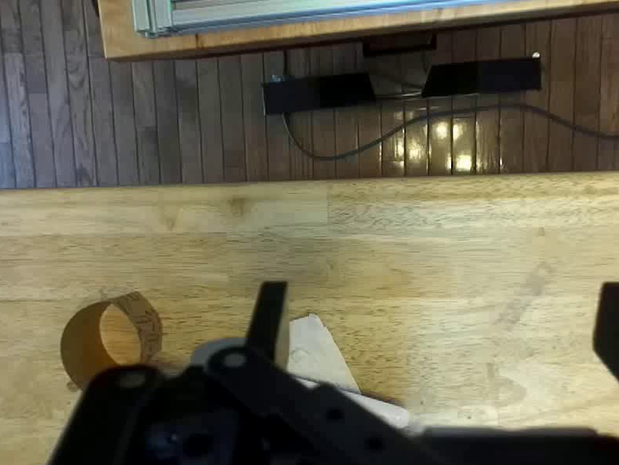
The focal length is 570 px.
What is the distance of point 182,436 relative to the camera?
11.2 centimetres

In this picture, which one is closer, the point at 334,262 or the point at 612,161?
the point at 334,262

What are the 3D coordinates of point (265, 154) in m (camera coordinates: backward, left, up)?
(-1.483, 0.113, 0.201)

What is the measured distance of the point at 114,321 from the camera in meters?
0.580

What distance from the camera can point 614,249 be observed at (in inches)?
19.58

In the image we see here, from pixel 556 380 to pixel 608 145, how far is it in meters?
1.018

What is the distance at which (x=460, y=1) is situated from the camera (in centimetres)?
50.7

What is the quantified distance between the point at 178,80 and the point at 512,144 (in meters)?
0.863

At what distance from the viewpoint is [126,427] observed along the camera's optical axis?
97mm

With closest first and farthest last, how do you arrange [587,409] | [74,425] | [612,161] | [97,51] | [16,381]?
1. [74,425]
2. [587,409]
3. [16,381]
4. [612,161]
5. [97,51]

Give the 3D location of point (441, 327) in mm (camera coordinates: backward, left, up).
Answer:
(-530, -124, -88)

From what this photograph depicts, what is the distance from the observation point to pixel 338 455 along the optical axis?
8.3 centimetres

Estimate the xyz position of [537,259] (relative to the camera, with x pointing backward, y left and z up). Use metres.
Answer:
(-0.509, -0.206, -0.025)

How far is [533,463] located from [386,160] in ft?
4.483

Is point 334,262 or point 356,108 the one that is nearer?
point 334,262

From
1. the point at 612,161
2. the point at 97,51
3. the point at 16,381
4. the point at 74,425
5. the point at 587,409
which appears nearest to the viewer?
the point at 74,425

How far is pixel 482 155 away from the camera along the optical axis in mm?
1390

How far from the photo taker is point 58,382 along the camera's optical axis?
0.600 metres

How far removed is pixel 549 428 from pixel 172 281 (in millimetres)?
384

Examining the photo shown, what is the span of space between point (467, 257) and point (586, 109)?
3.363 ft

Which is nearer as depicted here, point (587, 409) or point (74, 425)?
point (74, 425)

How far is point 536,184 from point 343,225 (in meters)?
0.176

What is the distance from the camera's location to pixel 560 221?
1.646 feet
